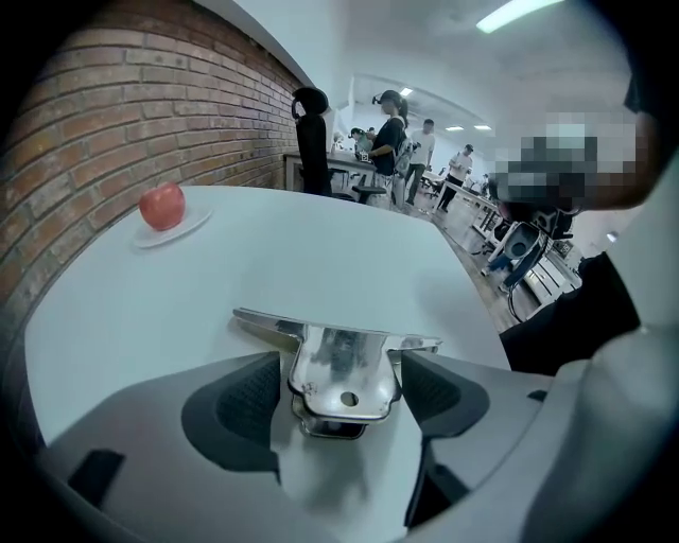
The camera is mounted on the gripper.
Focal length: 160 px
how far behind the surface at (276, 297), depth-wise, is the white table at (349, 245), in metres? Answer in a sentence. It's 0.08 m farther away.
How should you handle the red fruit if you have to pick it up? Grip it gently around its sides with just enough force to hold it, so it doesn't bruise or roll away.
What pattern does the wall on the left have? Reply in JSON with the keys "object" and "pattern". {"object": "wall", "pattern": "rows of bricks with mortar lines"}
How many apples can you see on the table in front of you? There is one apple on the table.
How far from the camera would you say the surface at (457, 240) is, in metres? Tell me briefly. Somewhere near 2.27 m.
